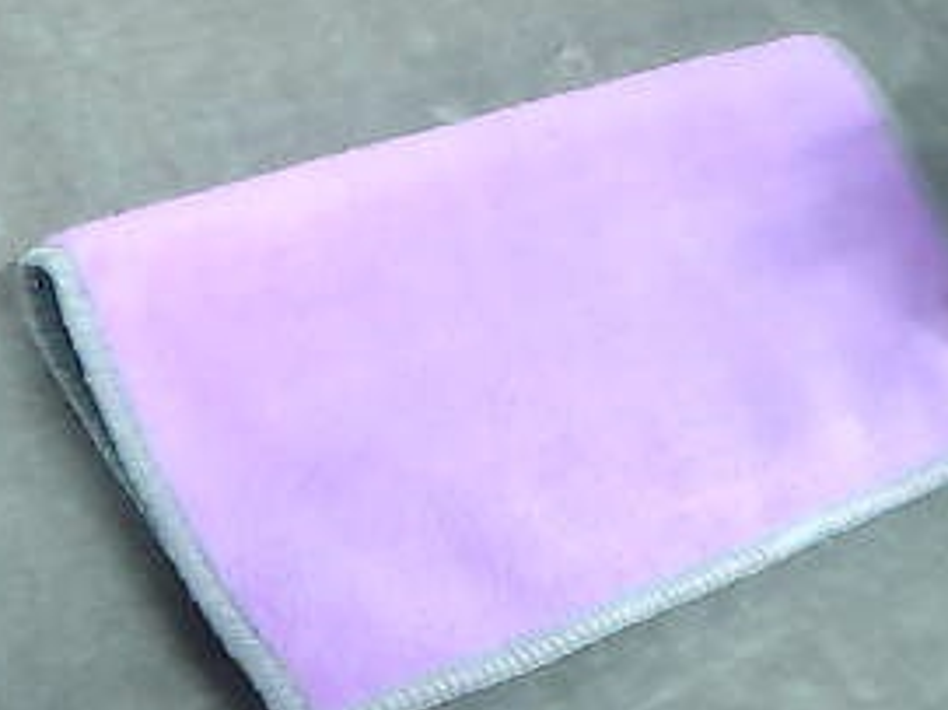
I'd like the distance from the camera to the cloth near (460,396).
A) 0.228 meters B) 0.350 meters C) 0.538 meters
B
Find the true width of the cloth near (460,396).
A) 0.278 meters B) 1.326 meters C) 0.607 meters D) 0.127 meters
D
